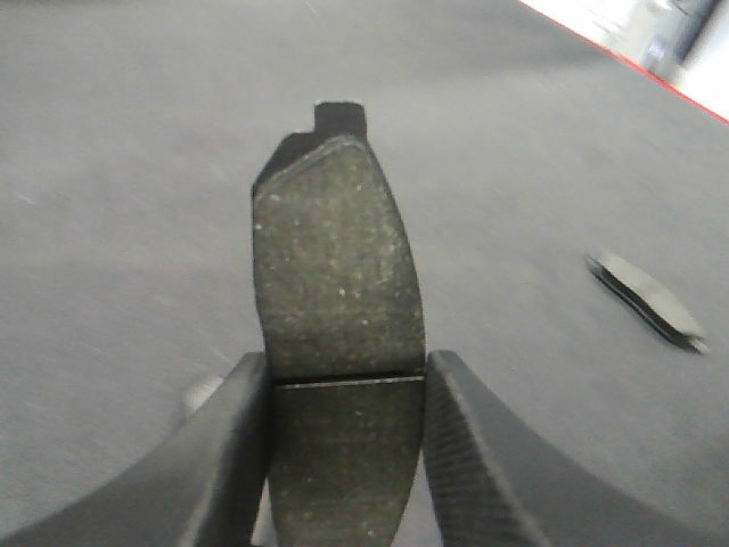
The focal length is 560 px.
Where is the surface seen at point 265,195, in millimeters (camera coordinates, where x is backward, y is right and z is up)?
(-107, -16, 10)

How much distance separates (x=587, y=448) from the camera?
0.37 meters

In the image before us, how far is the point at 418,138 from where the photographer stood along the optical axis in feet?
2.09

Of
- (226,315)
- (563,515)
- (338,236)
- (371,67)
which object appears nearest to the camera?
(563,515)

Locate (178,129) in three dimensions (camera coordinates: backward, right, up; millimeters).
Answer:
(-569, -173, 122)

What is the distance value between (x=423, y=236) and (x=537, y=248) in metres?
0.11

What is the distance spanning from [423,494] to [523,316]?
179 millimetres

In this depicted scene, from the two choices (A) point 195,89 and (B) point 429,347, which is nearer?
(B) point 429,347

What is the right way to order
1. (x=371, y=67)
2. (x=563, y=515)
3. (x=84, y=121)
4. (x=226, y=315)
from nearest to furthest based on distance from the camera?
(x=563, y=515) → (x=226, y=315) → (x=84, y=121) → (x=371, y=67)

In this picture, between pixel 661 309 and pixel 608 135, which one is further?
pixel 608 135

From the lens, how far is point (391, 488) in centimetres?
12.3

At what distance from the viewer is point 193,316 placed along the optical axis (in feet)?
1.31

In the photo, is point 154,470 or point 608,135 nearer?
point 154,470

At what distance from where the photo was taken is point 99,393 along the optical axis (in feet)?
1.13

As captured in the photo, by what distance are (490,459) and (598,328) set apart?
1.380 ft

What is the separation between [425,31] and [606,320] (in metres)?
0.61

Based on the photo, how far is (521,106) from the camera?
2.458 feet

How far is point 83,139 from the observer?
1.736 ft

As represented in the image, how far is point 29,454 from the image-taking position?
0.31 meters

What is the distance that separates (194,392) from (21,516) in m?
0.10

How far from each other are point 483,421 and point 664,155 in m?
0.74

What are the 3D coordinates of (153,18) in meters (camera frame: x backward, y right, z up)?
(-0.759, -0.263, 0.310)

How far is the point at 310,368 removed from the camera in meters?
0.11
